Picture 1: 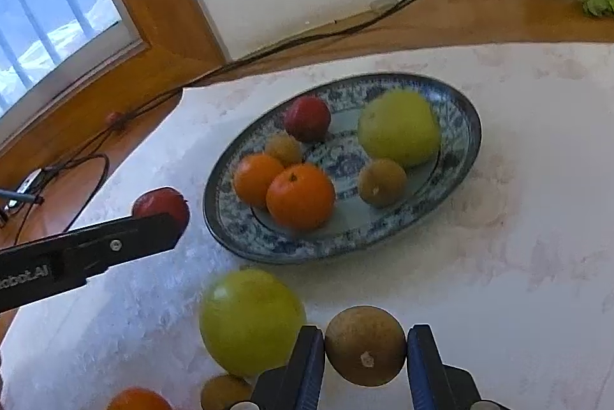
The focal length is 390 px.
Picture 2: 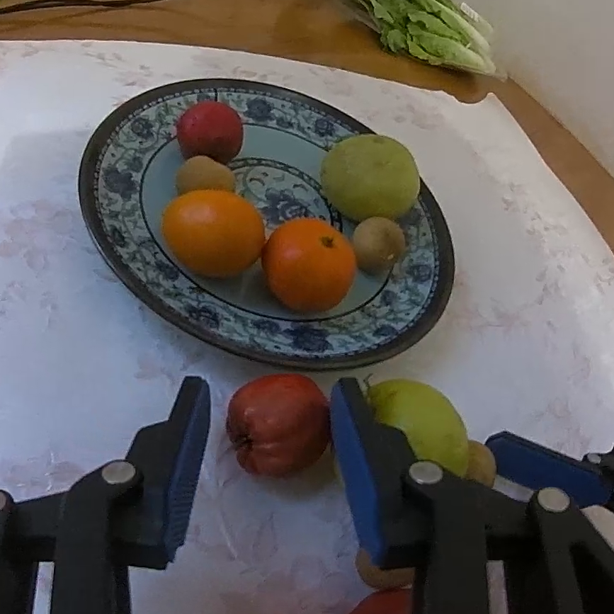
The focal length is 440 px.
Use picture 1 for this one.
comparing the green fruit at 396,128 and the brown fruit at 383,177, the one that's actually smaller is the brown fruit.
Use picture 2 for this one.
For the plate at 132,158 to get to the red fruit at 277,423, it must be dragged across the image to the right.
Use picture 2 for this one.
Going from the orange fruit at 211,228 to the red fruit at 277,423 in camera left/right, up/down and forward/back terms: 2.2 centimetres to the right, 5.8 centimetres down and 2.9 centimetres back.
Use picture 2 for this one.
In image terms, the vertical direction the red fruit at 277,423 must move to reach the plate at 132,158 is up.
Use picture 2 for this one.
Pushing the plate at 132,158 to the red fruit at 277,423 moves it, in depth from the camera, closer
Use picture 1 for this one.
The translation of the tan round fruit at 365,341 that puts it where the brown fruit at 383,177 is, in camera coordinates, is 0.9 centimetres to the right, 5.9 centimetres up and 8.8 centimetres forward.
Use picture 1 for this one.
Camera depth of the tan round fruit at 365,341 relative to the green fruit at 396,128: closer.
